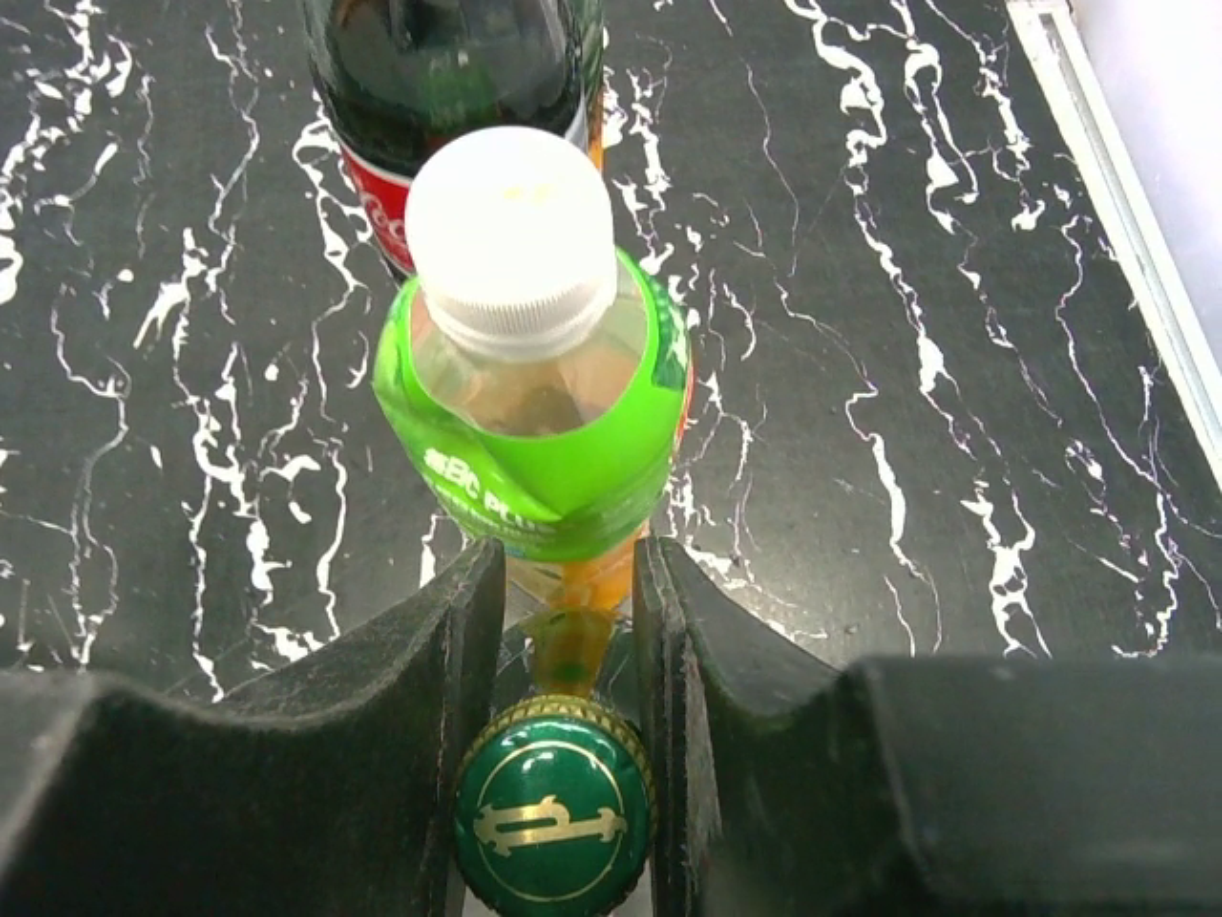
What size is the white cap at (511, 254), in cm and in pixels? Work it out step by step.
Actual span ≈ 3.3 cm
Opposite edges: (500, 126), (521, 360)
Apparent span = √((521 − 500)² + (360 − 126)²) = 235 px
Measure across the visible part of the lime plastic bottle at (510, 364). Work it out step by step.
Actual span ≈ 5.9 cm
Opposite edges: (382, 337), (686, 403)
Apparent span = √((686 − 382)² + (403 − 337)²) = 311 px
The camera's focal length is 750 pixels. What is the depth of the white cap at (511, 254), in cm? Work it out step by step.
Distance from the camera = focal length × actual span / apparent span = 750 × 3.3 / 235 = 10.5 cm
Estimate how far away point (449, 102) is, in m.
0.154
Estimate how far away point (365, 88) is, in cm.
15.5
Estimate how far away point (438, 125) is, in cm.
15.7
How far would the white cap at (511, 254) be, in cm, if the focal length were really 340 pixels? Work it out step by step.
Distance from the camera = focal length × actual span / apparent span = 340 × 3.3 / 235 = 4.8 cm
